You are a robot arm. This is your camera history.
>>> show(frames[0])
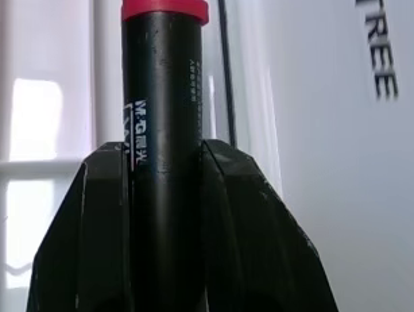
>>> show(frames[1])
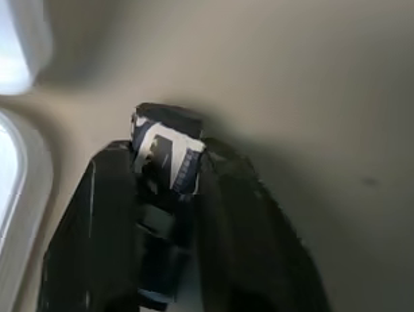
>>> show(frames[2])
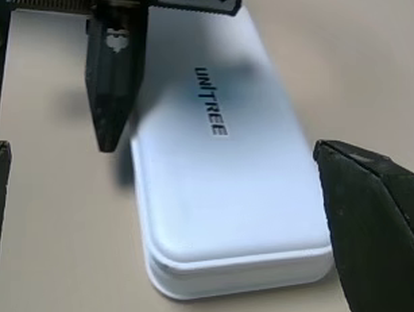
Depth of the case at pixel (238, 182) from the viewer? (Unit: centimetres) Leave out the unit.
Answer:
25.6
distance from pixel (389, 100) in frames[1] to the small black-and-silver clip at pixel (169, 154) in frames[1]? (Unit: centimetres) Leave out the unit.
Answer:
4.8
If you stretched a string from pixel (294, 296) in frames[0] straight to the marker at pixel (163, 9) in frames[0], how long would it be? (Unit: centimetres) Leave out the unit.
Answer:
6.9
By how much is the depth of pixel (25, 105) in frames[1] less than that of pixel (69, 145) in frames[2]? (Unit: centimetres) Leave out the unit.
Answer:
16.6
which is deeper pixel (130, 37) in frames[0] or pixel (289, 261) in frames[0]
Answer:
pixel (130, 37) in frames[0]
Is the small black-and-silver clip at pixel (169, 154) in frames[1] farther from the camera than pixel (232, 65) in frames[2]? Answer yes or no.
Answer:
No
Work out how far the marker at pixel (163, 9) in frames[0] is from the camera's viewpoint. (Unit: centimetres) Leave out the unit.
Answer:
11.9
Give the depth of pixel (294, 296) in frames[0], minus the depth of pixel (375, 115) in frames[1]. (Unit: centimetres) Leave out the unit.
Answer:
-3.4
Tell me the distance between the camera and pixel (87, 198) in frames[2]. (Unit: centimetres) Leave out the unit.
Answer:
26.2
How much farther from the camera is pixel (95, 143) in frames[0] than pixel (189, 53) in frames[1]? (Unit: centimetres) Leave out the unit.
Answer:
4.9
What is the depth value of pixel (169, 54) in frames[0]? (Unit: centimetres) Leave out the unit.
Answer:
11.9
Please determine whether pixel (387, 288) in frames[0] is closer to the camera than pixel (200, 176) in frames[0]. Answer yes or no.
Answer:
No
